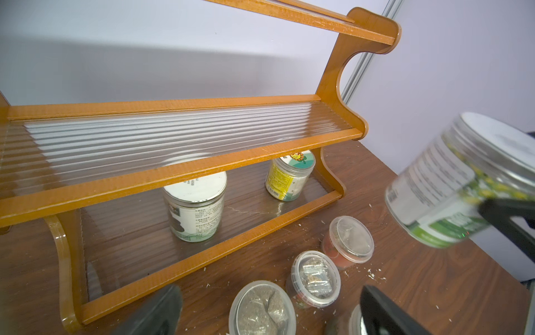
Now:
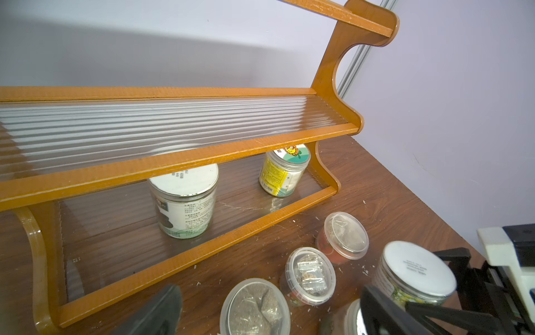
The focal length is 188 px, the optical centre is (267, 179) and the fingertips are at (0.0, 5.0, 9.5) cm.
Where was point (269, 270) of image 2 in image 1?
[275, 273]
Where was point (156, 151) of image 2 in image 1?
[170, 160]
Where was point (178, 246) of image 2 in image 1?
[189, 249]
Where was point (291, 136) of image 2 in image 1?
[296, 143]
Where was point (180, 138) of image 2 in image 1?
[191, 147]
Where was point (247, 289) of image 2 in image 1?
[254, 291]
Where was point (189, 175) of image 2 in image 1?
[199, 182]
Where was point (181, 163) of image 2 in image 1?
[193, 172]
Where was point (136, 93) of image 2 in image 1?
[150, 107]
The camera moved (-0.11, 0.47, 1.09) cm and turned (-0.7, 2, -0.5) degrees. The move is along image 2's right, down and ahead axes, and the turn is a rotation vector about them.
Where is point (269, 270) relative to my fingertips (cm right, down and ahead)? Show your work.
In image 1: (275, 273)
Lens distortion: small
Without the rotation = (275, 273) rotated by (0.7, -2, 0.5) degrees = (268, 270)
Parallax in x = 268 - 269 = -1 px, too small to triangulate
Depth ≈ 30.2 cm
Right of the camera ≈ 0.3 cm
Down from the camera ≈ 13.7 cm
From the fingertips = (right, down, depth) - fingertips = (0.3, 13.7, 30.2) - (0.0, 5.0, 9.5) = (0.3, 8.7, 20.7) cm
Would closing now pinch that exact spot? no
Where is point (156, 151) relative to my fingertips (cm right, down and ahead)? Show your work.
In image 1: (170, 160)
Lens distortion: small
Without the rotation = (170, 160) rotated by (0.7, -2, 0.5) degrees = (162, 156)
Parallax in x = 162 - 156 = 6 px, too small to triangulate
Depth ≈ 18.9 cm
Right of the camera = (x - centre x) * depth / focal length = (156 - 267) * 18.9 / 188 = -11.2 cm
Down from the camera = (y - centre y) * depth / focal length = (151 - 179) * 18.9 / 188 = -2.8 cm
From the fingertips = (right, down, depth) - fingertips = (-11.2, -2.8, 18.9) - (0.0, 5.0, 9.5) = (-11.2, -7.8, 9.4) cm
Would closing now pinch that exact spot? no
